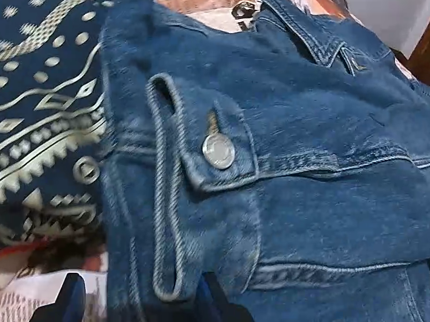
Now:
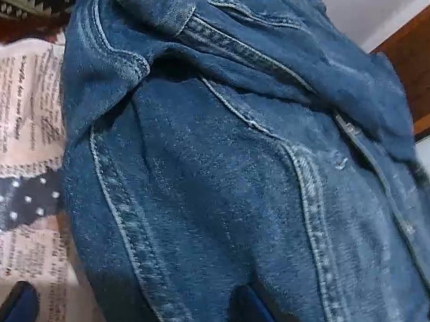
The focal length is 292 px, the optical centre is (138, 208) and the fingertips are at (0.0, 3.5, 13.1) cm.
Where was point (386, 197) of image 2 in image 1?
out of view
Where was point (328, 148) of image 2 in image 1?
out of view
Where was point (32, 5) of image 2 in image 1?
[58, 229]
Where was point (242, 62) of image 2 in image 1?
[330, 286]
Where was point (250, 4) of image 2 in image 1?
[334, 143]
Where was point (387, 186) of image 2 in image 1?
out of view
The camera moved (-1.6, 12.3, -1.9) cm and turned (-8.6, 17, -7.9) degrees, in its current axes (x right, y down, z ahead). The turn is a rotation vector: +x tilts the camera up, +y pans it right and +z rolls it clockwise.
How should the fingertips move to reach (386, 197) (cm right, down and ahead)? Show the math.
Match in image 1: out of view, so can't triangulate
Depth by eye ≈ 17.2 cm
Right of the camera ≈ 20.1 cm
Down from the camera ≈ -0.9 cm
Offset = (right, down, depth) - fingertips = (20.1, -0.9, 17.2) - (0.0, 3.5, 13.1) = (20.1, -4.4, 4.1) cm
Would closing now pinch that exact spot? no
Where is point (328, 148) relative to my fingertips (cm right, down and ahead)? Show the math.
Match in image 1: out of view, so can't triangulate
Depth by eye ≈ 16.8 cm
Right of the camera ≈ 13.2 cm
Down from the camera ≈ -4.2 cm
Offset = (right, down, depth) - fingertips = (13.2, -4.2, 16.8) - (0.0, 3.5, 13.1) = (13.2, -7.7, 3.7) cm
Would closing now pinch that exact spot? no
